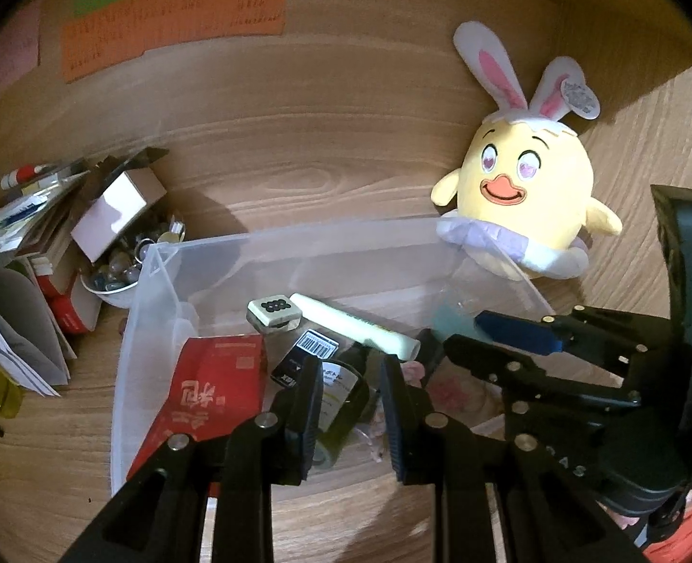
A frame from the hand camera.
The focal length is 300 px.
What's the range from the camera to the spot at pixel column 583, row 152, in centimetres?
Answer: ~19.6 centimetres
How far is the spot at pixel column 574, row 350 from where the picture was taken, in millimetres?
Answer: ~128 millimetres
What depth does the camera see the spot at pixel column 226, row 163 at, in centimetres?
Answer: ~24.6 centimetres
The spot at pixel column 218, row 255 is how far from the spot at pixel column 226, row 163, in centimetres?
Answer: ~11.2 centimetres
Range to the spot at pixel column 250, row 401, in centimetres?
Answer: ~13.4 centimetres
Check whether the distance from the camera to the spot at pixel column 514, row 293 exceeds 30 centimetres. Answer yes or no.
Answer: no
